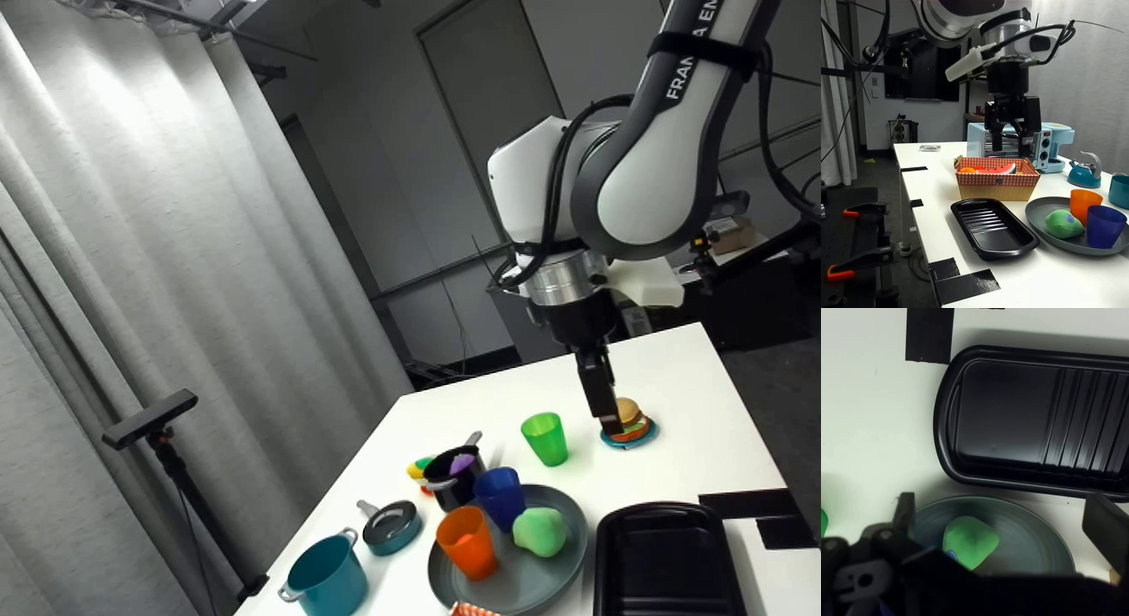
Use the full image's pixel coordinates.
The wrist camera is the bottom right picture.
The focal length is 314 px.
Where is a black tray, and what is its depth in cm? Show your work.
Position in the image: (1004, 410)
Edges: (1057, 495), (1068, 353)
Apparent span = sqrt((1068 - 1057)^2 + (495 - 353)^2) = 142 px
True span: about 15.3 cm
Distance = focal length * true span / apparent span = 314 * 15.3 / 142 = 33.8 cm
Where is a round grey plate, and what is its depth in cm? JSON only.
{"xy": [1030, 541], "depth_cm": 41.0}
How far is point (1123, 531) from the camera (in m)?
0.13
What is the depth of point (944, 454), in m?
0.35
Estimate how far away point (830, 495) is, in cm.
43.4
